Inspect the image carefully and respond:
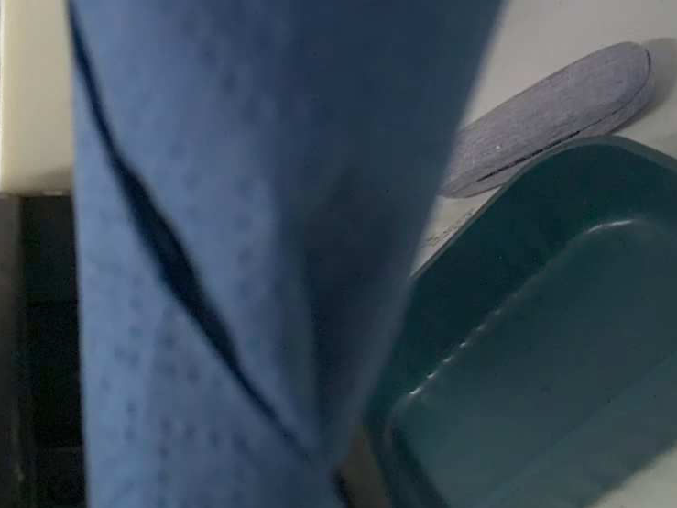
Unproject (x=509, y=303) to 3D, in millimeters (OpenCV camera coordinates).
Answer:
(108, 34, 476)

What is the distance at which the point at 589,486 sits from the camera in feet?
1.180

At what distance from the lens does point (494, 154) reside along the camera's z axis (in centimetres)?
53.3

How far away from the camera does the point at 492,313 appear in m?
0.480

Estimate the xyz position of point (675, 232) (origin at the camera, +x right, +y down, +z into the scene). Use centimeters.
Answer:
(17.9, -0.8, 42.4)

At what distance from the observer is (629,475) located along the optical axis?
369 mm

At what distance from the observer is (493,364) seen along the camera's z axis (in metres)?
0.463

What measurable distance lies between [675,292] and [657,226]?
0.041 metres

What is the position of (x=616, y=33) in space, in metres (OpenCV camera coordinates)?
(0.194, -0.151, 0.564)

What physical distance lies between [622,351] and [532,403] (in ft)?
0.178

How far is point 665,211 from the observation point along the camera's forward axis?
16.59 inches

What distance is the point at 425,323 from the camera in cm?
47.3

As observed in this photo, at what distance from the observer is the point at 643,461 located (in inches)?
14.37

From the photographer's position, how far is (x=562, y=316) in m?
0.448
